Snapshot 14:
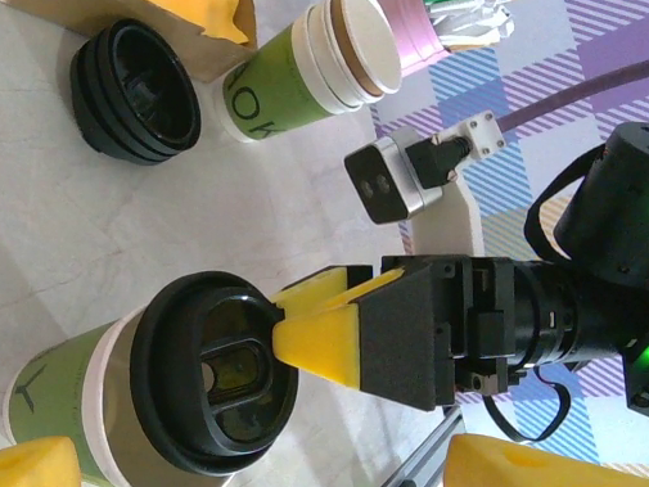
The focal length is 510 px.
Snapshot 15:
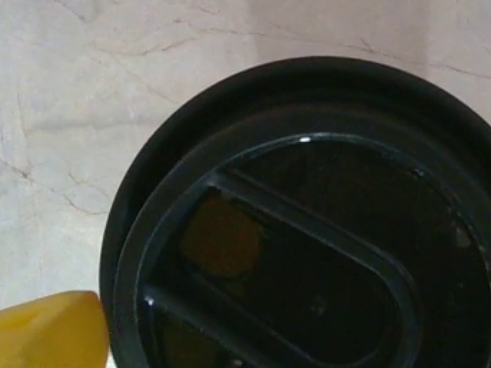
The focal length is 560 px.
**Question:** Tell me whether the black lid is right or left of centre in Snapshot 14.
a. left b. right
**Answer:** a.

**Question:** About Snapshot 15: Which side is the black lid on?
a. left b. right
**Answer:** b.

